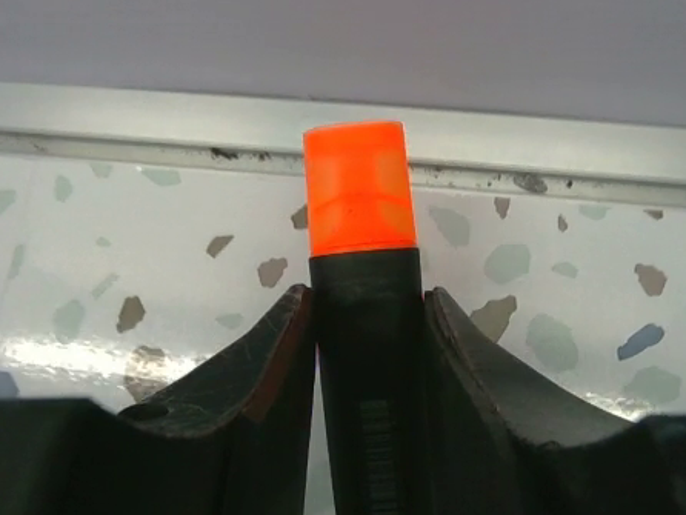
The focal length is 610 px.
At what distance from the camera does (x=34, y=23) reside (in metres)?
0.21

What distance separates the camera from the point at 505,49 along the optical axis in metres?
0.19

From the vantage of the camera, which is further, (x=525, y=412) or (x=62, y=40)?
(x=62, y=40)

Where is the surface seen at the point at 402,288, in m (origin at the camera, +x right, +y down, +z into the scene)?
(0.014, 0.007, 0.140)

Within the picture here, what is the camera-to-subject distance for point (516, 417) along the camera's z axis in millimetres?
72

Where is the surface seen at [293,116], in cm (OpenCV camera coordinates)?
(-1.8, -5.2, 22.2)

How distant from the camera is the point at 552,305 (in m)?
0.19

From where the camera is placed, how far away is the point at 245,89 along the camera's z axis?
23.0cm

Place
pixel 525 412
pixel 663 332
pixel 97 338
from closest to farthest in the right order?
pixel 525 412 < pixel 663 332 < pixel 97 338

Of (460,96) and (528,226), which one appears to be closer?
(528,226)

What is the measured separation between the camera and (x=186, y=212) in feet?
0.69

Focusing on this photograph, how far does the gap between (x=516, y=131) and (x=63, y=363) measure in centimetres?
17.2

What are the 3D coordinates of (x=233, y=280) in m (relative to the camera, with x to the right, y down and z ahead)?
(-0.036, 0.007, 0.202)

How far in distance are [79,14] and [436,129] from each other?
0.422 feet

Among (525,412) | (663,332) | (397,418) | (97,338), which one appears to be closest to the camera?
(525,412)

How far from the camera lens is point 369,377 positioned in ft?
0.46

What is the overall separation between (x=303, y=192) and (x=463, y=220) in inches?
2.13

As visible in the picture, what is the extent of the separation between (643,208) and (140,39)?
183 millimetres

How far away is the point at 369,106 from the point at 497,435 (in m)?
0.18

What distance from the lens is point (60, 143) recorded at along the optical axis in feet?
0.74

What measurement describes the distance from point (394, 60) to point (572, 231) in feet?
0.28

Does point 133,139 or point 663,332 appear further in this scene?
point 133,139

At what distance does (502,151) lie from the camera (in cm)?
20.6
